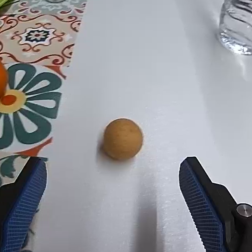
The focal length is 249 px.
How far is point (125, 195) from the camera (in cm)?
14.6
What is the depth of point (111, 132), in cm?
15.3
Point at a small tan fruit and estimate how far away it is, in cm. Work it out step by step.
Position in the image: (122, 139)
Edge pixels: (117, 160), (127, 119)
Span in the image = √((127 - 117)² + (160 - 119)²) = 42 px
Actual span ≈ 2.7 cm
Distance = focal length · actual span / span in the image = 249 · 2.7 / 42 = 16.0 cm
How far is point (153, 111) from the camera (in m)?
0.193
